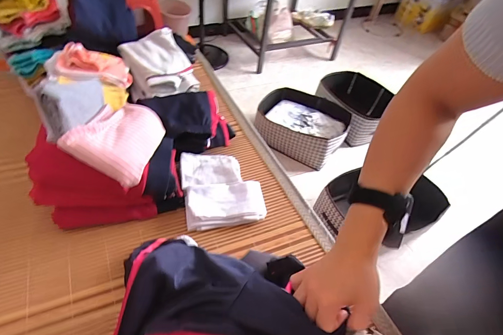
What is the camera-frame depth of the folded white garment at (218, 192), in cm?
71.3
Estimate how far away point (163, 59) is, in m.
0.88
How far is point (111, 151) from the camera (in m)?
0.58
